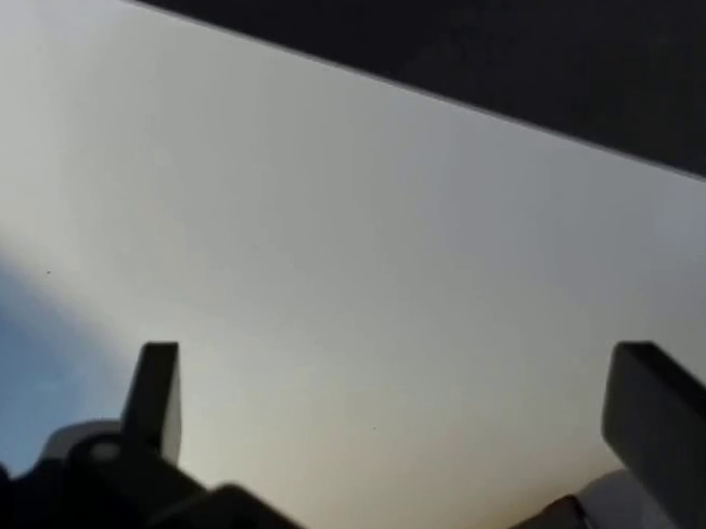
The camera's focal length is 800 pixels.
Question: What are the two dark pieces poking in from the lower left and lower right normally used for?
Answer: Gripping and picking up objects

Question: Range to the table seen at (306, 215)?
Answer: 47.1 centimetres

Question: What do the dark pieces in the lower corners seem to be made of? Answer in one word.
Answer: Plastic

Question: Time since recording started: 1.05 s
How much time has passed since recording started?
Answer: 1.05 seconds have passed since recording started.

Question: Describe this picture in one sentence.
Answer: Two dark gripper fingers reach in over a smooth, empty, pale grey surface with a bluish patch at the left and a black area beyond its straight edge at the top right.

